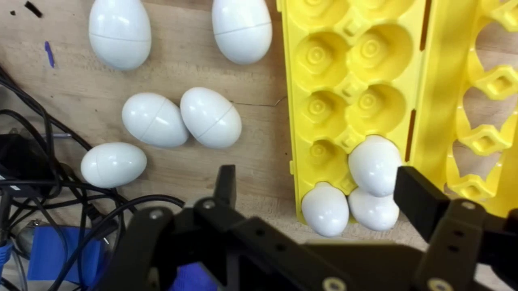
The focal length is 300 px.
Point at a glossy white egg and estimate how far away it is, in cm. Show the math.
Position in the image: (374, 158)
Edges: (366, 190), (382, 137)
Span in pixels = √((382 − 366)² + (190 − 137)²) = 55 px
Real span ≈ 4.9 cm
Depth = focal length × real span ÷ span in pixels = 300 × 4.9 ÷ 55 = 26.7 cm
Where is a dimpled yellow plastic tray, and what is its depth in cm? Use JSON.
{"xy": [383, 68], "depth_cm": 25.0}
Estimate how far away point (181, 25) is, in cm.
25.5
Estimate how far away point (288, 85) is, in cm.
23.9
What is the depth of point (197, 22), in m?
0.253
